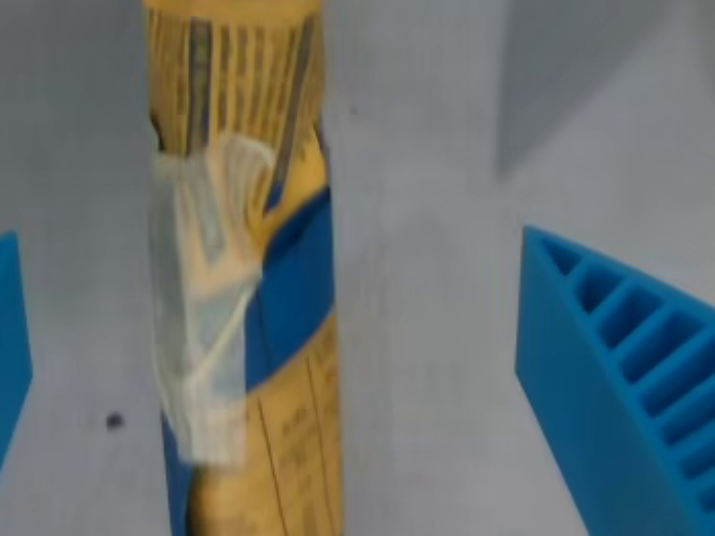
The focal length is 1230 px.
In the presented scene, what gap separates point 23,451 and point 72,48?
0.085 meters

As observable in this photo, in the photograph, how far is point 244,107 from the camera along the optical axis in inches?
7.14

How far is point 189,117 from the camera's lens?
18.1 centimetres

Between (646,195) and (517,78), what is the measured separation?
3.4cm

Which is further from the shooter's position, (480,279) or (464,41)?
(480,279)

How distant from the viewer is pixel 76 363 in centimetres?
23.8

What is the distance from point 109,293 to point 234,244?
49mm

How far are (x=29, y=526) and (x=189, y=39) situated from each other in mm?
125

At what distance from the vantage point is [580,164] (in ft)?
0.747

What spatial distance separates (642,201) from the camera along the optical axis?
0.232 m

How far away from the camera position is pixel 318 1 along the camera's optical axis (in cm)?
18.0

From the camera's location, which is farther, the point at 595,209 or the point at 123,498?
the point at 123,498

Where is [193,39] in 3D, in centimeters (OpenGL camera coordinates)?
(-2.4, 3.3, -17.8)

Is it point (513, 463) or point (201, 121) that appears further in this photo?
point (513, 463)

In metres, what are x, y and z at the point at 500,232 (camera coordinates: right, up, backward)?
(0.027, 0.007, -0.233)

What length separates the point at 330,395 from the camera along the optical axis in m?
0.228

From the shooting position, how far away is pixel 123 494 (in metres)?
0.253

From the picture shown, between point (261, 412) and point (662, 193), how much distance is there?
8.5 centimetres

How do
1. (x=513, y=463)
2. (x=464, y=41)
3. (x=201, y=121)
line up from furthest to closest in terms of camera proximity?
(x=513, y=463) > (x=464, y=41) > (x=201, y=121)

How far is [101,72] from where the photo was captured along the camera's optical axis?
0.697 feet

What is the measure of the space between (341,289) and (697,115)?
71 mm

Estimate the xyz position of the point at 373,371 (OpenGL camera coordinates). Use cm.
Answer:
(0.3, -2.0, -24.5)

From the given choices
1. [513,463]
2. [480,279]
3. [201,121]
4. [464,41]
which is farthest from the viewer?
[513,463]
